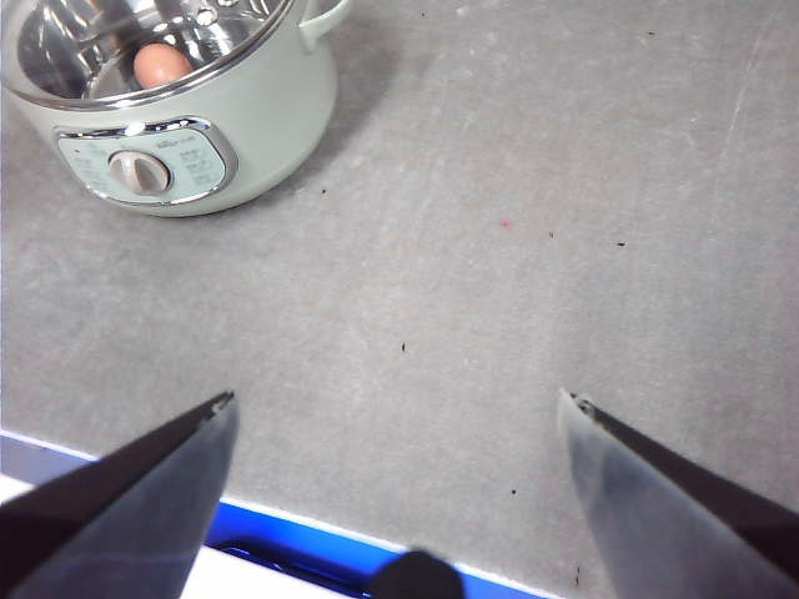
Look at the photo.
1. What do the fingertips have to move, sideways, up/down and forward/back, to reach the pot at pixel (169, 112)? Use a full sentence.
The move that takes the tool tip to the pot, in its own frame, is 15.5 cm to the left, 5.2 cm up and 27.0 cm forward.
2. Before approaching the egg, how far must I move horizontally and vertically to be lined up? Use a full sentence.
The lateral and vertical move bringing the gripper in line with the egg is 19.6 cm to the left and 8.5 cm up.
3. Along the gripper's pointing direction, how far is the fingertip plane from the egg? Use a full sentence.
The forward offset of the egg from the gripper's fingertips along the gripper's pointing direction is 37.5 cm.
